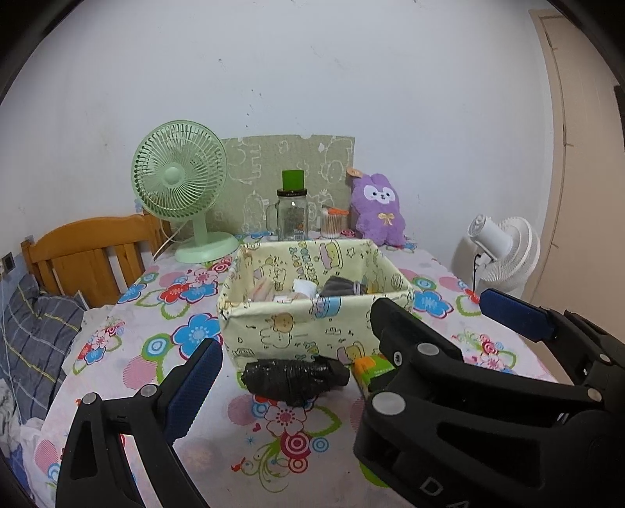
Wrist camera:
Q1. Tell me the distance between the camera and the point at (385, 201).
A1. about 23.1 inches

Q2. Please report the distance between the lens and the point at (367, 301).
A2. about 8.5 inches

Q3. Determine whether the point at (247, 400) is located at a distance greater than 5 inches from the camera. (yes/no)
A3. yes

